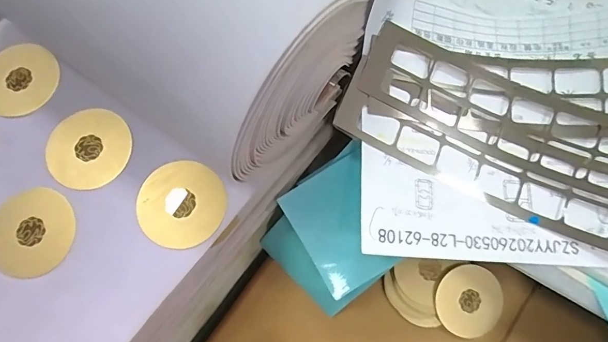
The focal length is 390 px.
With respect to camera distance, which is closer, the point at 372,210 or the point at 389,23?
the point at 372,210

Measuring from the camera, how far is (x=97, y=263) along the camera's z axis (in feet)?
0.869

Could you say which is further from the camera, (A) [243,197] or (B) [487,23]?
(B) [487,23]

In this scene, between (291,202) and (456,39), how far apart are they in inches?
7.71

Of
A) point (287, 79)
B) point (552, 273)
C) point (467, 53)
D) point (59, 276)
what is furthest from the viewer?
point (467, 53)

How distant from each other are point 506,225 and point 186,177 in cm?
23.9

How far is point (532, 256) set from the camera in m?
0.294

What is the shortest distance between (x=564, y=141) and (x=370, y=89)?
6.38 inches

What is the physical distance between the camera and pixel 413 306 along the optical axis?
33.9 centimetres

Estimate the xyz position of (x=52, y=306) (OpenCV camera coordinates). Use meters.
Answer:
(-0.165, 0.089, 0.258)

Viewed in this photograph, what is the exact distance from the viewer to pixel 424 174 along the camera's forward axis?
0.295m

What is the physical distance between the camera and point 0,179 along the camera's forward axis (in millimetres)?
279

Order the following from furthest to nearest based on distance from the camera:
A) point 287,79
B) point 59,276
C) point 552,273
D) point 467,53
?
1. point 467,53
2. point 552,273
3. point 59,276
4. point 287,79

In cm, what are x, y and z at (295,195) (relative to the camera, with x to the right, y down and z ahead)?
(-0.7, 1.9, 29.9)

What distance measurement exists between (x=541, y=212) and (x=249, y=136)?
237 millimetres

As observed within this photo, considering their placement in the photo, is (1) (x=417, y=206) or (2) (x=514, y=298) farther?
(2) (x=514, y=298)

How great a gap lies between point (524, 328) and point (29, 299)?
384 mm

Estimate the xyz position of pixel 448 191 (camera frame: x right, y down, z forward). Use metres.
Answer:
(0.109, 0.016, 0.295)

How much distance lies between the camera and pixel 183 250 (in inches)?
10.40

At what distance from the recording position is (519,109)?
320mm

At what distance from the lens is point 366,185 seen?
281 millimetres

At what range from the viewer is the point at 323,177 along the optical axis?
0.300 m

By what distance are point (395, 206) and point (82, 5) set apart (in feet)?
1.060
